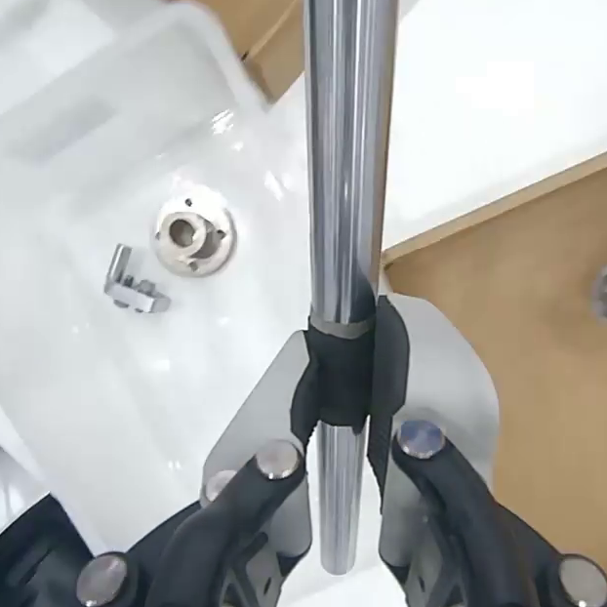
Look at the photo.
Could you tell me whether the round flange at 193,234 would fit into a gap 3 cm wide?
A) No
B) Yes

A) No

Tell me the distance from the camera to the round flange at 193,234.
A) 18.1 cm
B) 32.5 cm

B) 32.5 cm

